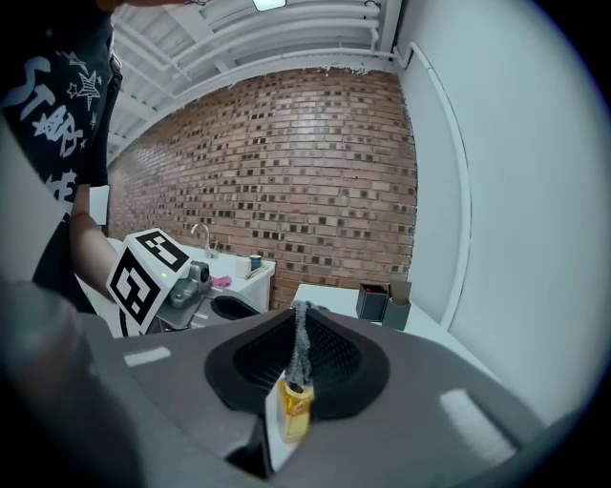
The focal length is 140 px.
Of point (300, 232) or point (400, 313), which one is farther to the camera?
point (300, 232)

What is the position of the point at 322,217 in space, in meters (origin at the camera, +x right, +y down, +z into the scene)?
(0.100, -0.128, 0.799)

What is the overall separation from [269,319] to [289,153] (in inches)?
36.57

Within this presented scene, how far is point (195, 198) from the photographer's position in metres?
0.955

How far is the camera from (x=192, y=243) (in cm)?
98.6

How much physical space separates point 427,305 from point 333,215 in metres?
0.646

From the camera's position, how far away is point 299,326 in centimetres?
9.7

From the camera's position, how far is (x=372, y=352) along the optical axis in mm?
49

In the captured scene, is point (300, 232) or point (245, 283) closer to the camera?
point (245, 283)

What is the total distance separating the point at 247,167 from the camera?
857 mm

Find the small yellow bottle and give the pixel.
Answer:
(294, 409)

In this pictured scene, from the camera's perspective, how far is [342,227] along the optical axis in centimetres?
78.3

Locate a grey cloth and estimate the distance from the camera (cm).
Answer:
(300, 348), 9.0 cm

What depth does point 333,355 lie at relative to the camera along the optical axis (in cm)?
6.6

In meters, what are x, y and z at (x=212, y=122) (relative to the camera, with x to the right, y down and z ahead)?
(-0.783, -1.008, 0.894)

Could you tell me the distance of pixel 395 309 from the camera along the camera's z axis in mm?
394

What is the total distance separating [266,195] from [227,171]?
378mm

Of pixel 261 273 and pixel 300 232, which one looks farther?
pixel 300 232

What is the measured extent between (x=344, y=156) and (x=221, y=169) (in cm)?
84.7
